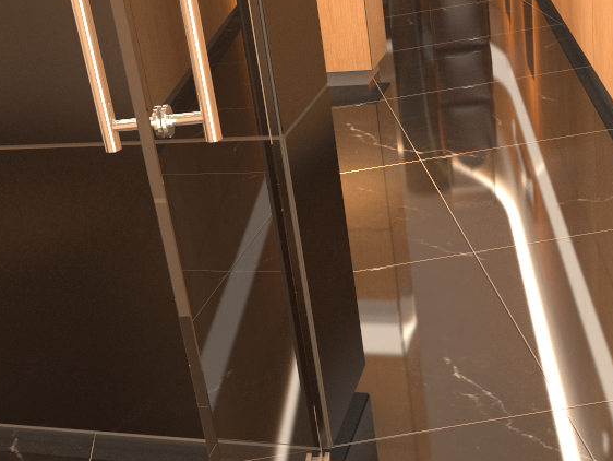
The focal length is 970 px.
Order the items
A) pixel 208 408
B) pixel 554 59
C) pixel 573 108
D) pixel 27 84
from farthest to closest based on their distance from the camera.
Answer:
pixel 554 59 > pixel 573 108 > pixel 27 84 > pixel 208 408

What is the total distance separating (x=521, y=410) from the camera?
8.90 ft

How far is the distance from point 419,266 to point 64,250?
1.47 meters

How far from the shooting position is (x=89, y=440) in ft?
9.35

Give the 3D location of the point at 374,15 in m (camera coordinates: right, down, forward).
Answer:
(0.40, -1.26, 5.66)

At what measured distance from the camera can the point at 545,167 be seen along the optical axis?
4228 millimetres

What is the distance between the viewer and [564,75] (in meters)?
5.36

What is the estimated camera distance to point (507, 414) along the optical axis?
2703 mm

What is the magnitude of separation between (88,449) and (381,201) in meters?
1.80

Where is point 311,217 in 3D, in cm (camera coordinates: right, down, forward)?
(1, -3, 241)

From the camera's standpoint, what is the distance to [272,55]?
7.03 ft

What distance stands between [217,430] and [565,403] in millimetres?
1472

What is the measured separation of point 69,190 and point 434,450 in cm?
118

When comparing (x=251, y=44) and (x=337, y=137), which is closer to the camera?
(x=251, y=44)

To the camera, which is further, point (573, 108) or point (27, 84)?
point (573, 108)

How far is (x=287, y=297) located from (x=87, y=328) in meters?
0.68

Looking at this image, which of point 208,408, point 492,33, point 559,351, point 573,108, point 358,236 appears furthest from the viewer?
point 492,33

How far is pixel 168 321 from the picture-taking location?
255cm

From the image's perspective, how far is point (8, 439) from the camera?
291 centimetres

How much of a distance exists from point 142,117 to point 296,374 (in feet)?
3.69

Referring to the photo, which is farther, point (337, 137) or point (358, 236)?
point (337, 137)

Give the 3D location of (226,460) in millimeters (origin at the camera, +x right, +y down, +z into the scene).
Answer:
(-129, 369, 1564)

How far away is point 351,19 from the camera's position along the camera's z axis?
5.53 m
